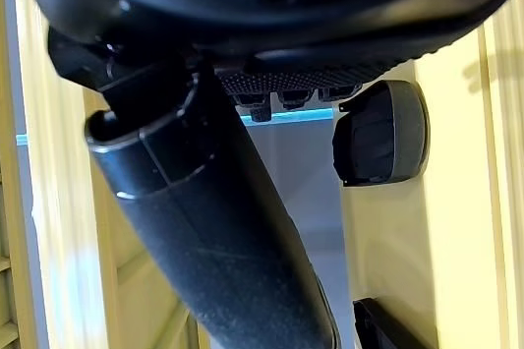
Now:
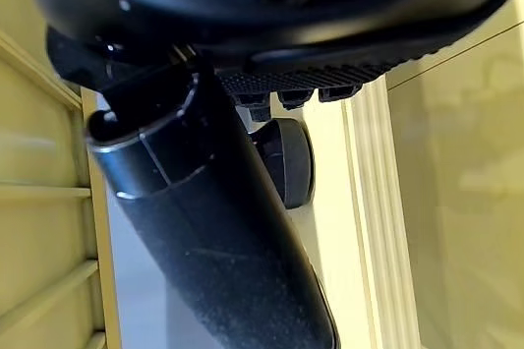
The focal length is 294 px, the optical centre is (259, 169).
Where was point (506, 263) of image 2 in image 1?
out of view
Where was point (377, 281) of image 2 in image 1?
[517, 265]
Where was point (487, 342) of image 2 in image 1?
out of view
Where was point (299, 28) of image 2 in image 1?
on the gripper
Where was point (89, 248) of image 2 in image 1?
hidden
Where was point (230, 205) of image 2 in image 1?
on the gripper
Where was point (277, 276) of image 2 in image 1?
on the gripper
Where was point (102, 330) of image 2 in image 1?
hidden
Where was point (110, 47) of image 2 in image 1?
on the gripper
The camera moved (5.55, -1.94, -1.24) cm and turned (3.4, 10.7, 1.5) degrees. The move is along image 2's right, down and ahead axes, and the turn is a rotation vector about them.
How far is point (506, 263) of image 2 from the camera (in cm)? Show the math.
Same point in image 1: out of view, so can't triangulate
Depth ≈ 51.3 cm
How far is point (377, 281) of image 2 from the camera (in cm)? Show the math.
Same point in image 1: (517, 265)
Lens distortion: small
Corrected for the turn = (517, 265) rotated by (-3.4, -10.7, -1.5) degrees = (439, 265)
Disparity in x = 439 - 377 = 62 px
Pixels from centre = 439 - 259 = 180 px
Depth = (focal length * move right - pixels from centre * move ahead) / disparity = (294 * 5.55 - 180 * (-1.24)) / 62 = (1631.7 - (-223.2)) / 62 = 1854.9 / 62 = 29.9 cm
